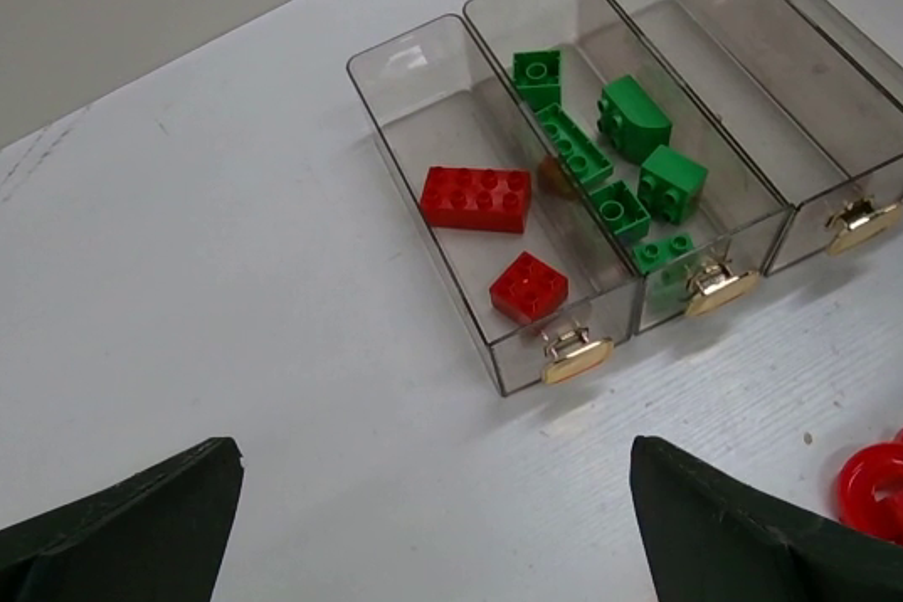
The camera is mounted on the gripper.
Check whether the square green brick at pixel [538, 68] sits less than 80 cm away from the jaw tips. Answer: Yep
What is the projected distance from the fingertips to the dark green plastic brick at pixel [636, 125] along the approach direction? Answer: The dark green plastic brick at pixel [636, 125]: 27.1 cm.
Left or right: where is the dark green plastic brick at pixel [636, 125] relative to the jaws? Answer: The answer is right.
